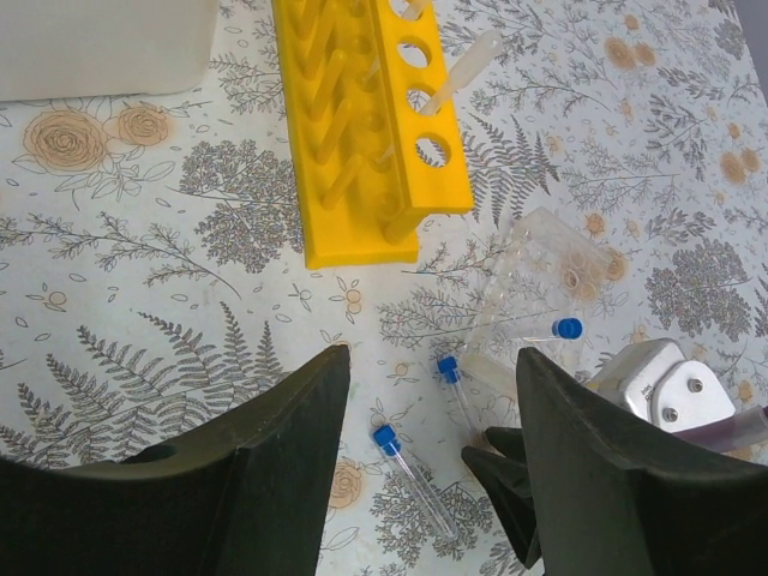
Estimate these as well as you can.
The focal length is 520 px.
Q1. Turning the camera which way, right or left, would succeed in moving the floral table cover at x=130, y=303 toward the centre of the frame?
A1. left

Q2. If only the right half of the picture were kept, would the part of the floral table cover at x=130, y=303 be cropped out?
A2. yes

